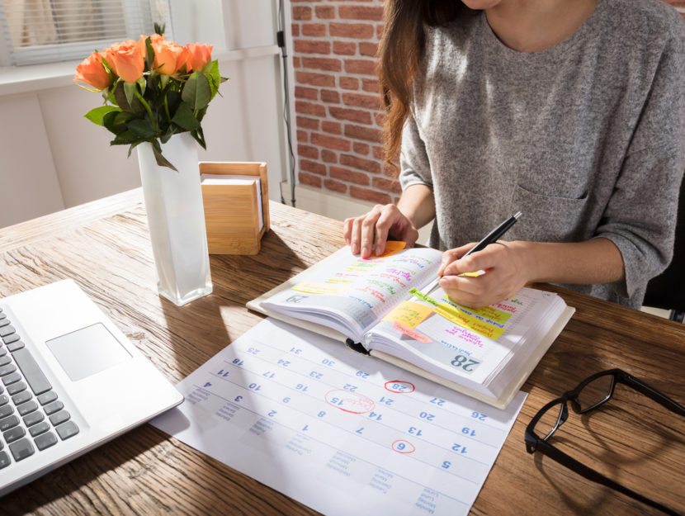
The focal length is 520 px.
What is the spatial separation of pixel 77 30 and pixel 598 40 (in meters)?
2.03

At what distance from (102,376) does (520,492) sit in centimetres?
46

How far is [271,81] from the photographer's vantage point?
260cm

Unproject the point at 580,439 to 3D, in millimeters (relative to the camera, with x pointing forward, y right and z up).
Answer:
(529, 242, -184)

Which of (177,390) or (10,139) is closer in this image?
(177,390)

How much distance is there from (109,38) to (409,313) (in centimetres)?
215

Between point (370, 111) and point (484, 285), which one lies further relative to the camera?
point (370, 111)

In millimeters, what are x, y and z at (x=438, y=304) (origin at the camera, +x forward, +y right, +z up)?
(722, 133, -64)

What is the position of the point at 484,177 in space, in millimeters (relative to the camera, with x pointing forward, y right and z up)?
(1079, 295, 166)

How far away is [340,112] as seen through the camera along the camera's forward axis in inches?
99.3

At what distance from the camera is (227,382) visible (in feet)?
2.01

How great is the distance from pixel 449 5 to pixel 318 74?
1521 mm

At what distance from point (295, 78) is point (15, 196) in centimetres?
140

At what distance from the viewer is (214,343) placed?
69 centimetres

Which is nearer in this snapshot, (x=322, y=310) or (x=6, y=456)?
(x=6, y=456)

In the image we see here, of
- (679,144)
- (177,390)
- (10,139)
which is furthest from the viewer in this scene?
(10,139)

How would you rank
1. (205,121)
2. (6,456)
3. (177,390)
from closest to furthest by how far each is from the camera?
(6,456)
(177,390)
(205,121)

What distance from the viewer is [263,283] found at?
0.84 m

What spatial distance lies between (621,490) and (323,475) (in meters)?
0.26

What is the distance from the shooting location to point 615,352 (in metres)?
0.66

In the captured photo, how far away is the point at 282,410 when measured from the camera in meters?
0.57

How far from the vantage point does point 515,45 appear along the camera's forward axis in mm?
1010

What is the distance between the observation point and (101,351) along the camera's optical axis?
650 mm
